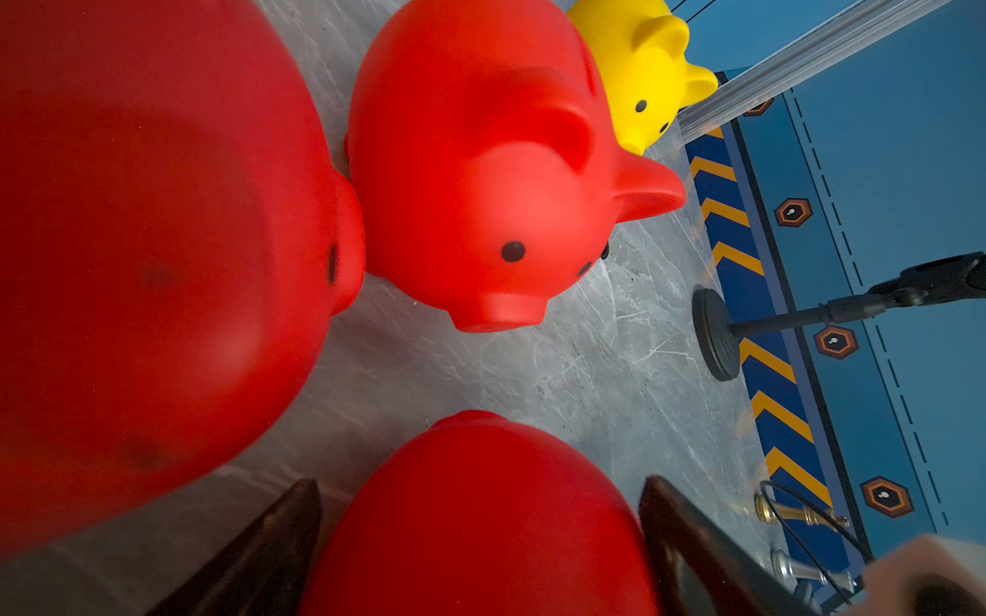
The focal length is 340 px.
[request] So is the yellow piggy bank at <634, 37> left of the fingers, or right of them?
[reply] Right.
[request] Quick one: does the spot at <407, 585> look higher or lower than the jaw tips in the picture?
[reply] In the picture, the spot at <407, 585> appears lower than the jaw tips.
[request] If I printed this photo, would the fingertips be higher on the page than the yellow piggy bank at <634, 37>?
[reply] No.
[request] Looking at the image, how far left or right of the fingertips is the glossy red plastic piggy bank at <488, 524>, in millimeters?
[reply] 1 millimetre right.
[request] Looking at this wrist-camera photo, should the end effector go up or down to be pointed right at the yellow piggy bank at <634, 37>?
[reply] Up.
